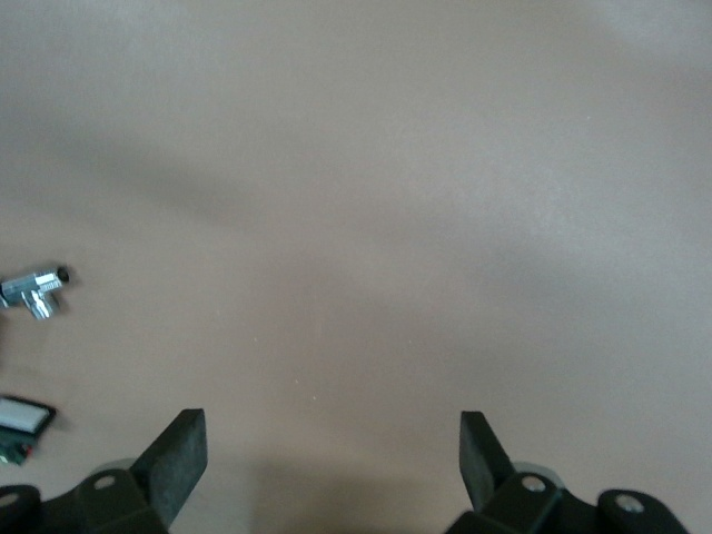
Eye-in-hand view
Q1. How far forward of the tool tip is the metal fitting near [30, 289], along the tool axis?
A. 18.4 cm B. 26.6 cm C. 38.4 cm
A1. A

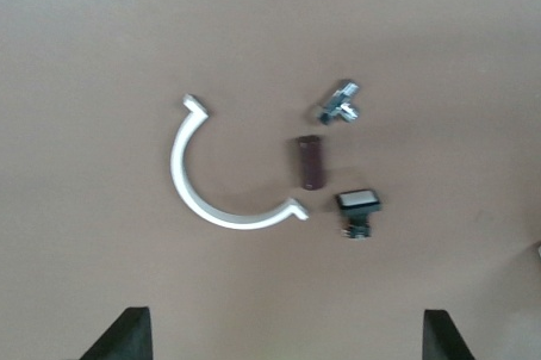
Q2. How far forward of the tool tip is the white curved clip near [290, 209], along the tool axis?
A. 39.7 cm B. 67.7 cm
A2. A

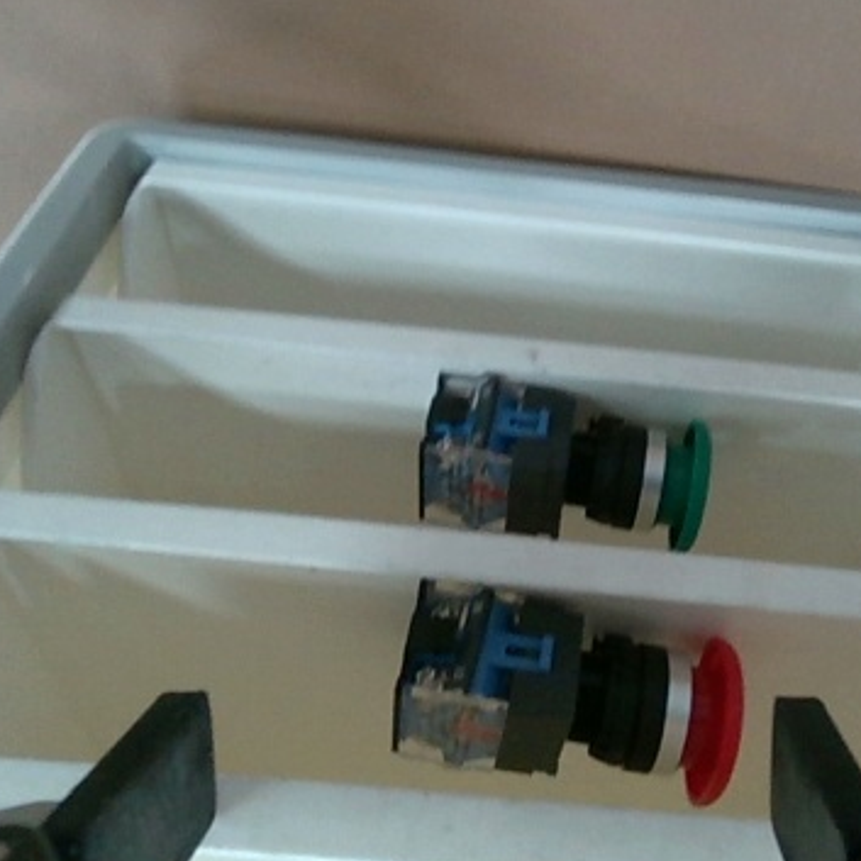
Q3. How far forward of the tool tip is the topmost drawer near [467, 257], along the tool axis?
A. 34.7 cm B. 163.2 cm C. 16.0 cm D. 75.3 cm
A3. C

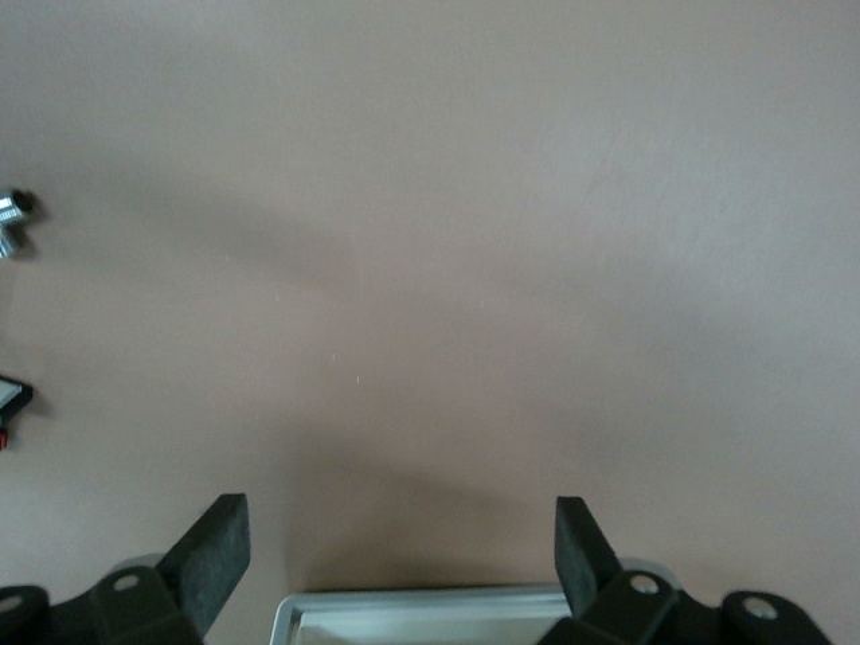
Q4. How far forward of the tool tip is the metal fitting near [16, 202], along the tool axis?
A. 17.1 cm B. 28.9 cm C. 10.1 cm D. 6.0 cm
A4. A

